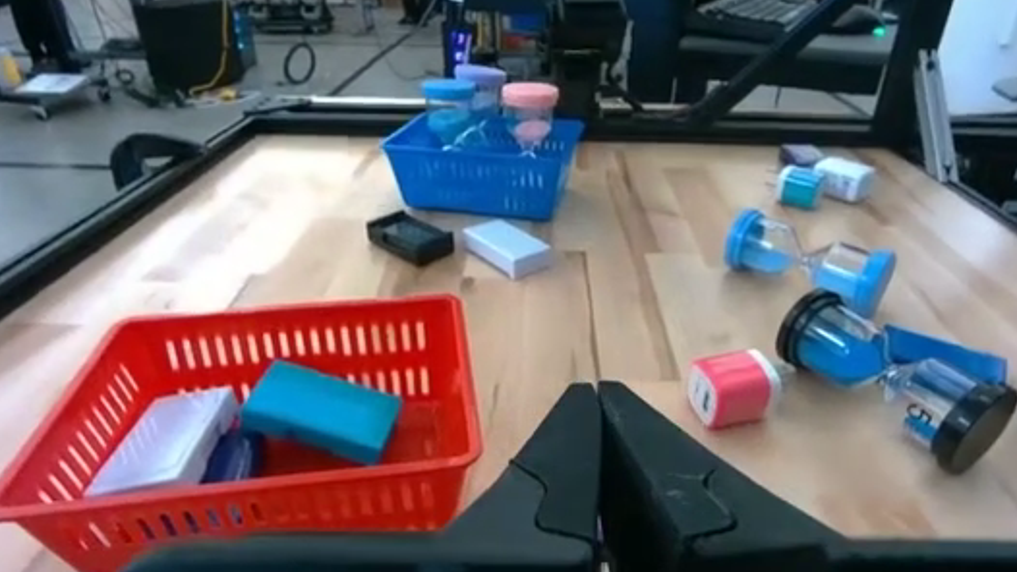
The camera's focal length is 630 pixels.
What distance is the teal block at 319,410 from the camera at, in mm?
271 mm.
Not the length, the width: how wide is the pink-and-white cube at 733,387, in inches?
1.7 in.
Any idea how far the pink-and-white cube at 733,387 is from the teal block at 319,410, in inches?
7.4 in.
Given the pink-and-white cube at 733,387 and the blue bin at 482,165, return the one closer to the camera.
The pink-and-white cube.
